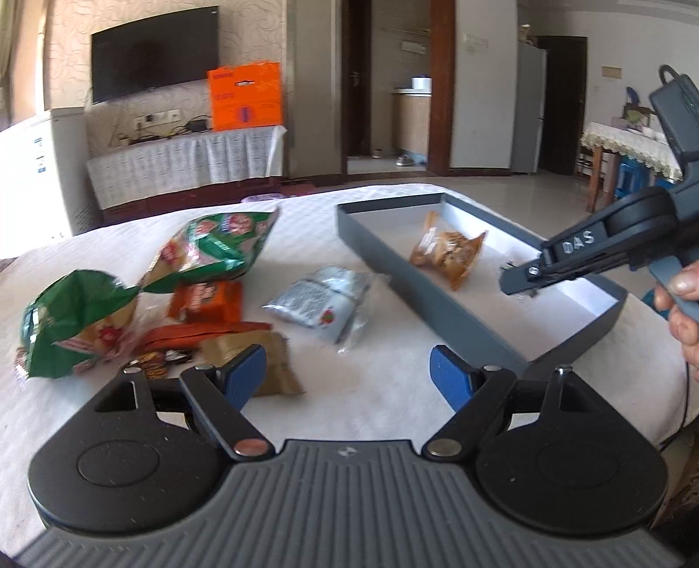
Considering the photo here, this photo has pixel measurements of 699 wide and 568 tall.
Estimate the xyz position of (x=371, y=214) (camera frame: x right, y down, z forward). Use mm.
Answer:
(28, -78, 426)

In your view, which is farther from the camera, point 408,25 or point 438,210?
point 408,25

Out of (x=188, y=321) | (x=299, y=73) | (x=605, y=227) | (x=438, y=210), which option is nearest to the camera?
(x=605, y=227)

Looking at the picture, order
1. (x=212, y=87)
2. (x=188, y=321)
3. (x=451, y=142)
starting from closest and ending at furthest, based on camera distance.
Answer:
(x=188, y=321) < (x=212, y=87) < (x=451, y=142)

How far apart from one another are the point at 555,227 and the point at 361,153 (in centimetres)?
252.3

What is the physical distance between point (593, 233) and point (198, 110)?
2.367m

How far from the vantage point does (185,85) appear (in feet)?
5.704

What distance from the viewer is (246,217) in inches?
12.33

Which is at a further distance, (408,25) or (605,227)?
(408,25)

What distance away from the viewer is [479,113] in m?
2.617

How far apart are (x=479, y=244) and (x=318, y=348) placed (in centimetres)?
18.6

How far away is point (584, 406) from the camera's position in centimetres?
6.5

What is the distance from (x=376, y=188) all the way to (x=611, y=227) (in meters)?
0.522

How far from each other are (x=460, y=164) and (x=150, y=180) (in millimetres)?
2565

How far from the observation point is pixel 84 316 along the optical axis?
0.592 feet

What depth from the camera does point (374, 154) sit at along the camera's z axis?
3.631 metres

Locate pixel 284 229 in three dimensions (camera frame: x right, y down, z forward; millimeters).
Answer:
(-91, -62, 446)

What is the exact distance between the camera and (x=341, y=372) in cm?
22.0

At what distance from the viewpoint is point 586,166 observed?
333.7 cm

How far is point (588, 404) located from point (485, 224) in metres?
0.367

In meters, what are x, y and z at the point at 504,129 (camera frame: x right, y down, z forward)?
(1.560, -1.456, 2.789)

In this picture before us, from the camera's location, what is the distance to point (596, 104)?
2.955 m

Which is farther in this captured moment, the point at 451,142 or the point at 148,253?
the point at 451,142
